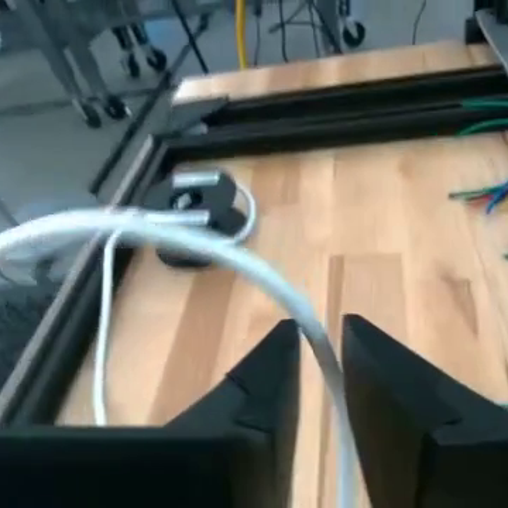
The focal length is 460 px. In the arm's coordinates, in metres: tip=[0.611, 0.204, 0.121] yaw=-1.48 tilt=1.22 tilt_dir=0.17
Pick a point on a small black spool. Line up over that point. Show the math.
Small black spool: at (181, 195)
Where the gripper would land: below the picture
Gap right in the picture: about -0.099 m
Gap up in the picture: about 0.200 m
Picture right, in the arm's axes = (cos(yaw), sin(yaw)) = (cos(-1.48), sin(-1.48)) = (0.091, -0.996)
Picture up, in the arm's axes = (-sin(yaw), cos(yaw)) = (0.996, 0.091)
Move = gap right * picture right + gap up * picture up = -0.099 * (0.091, -0.996) + 0.200 * (0.996, 0.091) = (0.190, 0.117) m
Goal = tip + move = (0.611, 0.204) + (0.190, 0.117) = (0.801, 0.321) m
Length of the move = sqrt(0.190^2 + 0.117^2) = 0.223 m
Lined up to begin with (within 0.02 m)? 0.223 >= 0.02, so no
